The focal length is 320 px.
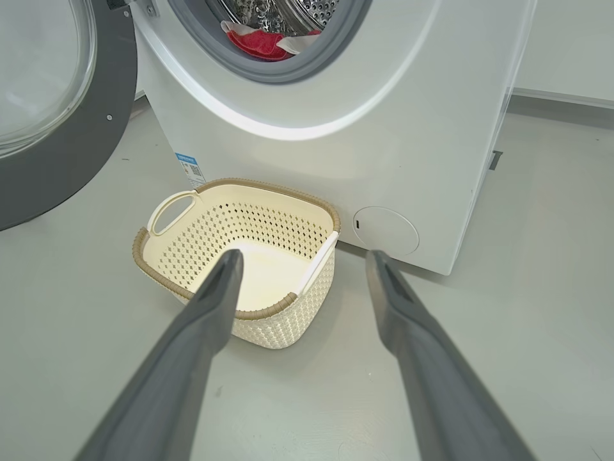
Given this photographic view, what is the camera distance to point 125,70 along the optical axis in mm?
496

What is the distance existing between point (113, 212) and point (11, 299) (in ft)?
1.037

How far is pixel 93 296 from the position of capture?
633 millimetres

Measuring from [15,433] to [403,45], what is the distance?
0.791 metres

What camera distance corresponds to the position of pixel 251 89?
20.12 inches

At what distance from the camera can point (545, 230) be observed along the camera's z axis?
2.106ft

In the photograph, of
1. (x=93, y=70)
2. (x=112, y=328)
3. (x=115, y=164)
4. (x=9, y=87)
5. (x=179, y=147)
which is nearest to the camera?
(x=9, y=87)

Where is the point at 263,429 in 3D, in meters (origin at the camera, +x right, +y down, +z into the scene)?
(-0.064, 0.282, 0.419)

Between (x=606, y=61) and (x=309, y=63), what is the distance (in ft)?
2.632

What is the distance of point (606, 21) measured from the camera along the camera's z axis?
72.2 centimetres

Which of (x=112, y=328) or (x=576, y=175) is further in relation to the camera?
(x=576, y=175)

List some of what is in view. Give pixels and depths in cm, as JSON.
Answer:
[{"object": "clothes", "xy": [260, 41], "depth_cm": 51.0}]

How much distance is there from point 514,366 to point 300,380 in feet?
1.050

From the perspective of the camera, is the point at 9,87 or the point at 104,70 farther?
the point at 104,70

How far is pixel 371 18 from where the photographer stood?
0.366 meters

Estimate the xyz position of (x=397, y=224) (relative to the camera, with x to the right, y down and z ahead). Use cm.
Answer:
(14.4, -1.1, 52.2)

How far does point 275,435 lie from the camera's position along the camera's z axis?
0.412m

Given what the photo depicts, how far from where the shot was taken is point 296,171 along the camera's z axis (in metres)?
0.554
